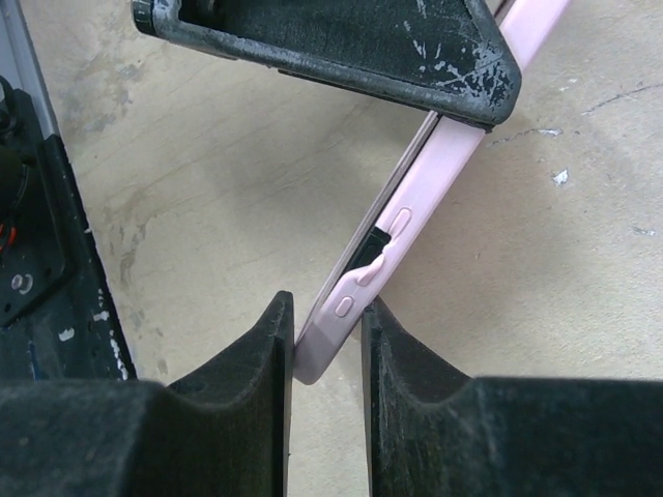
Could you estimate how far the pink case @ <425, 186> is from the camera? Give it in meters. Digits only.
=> 0.119
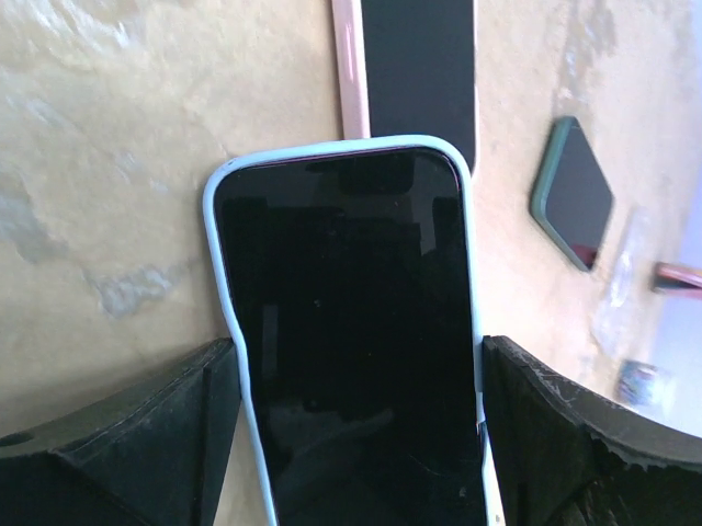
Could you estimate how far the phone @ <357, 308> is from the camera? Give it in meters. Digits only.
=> 0.140
